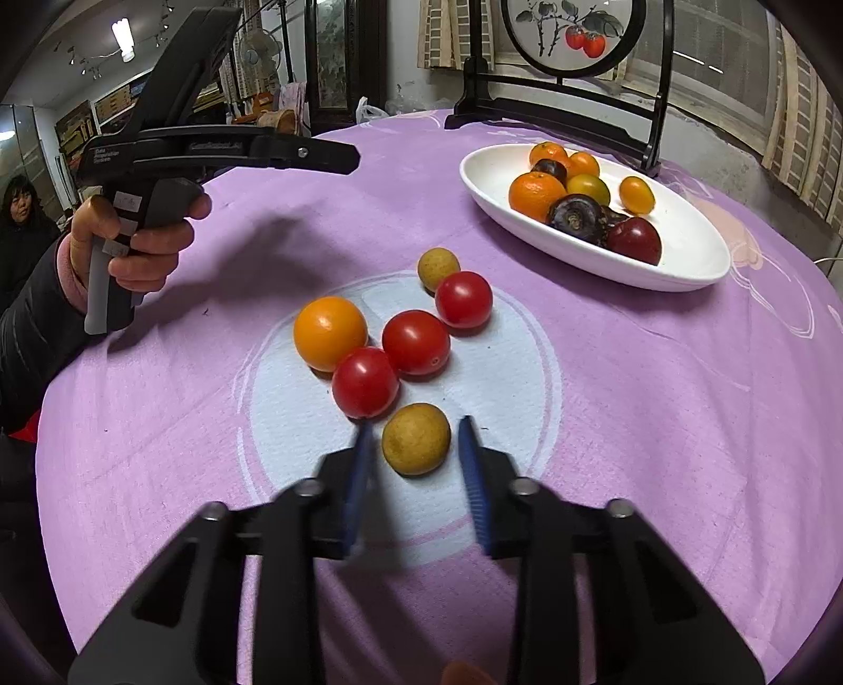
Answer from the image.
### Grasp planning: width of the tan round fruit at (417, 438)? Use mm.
I'd put it at 27 millimetres.

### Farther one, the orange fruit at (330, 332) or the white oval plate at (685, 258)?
The white oval plate is deeper.

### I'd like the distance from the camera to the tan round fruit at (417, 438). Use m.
The tan round fruit at (417, 438) sits about 0.108 metres away.

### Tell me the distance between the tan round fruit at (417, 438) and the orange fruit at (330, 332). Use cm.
6.0 centimetres or so.

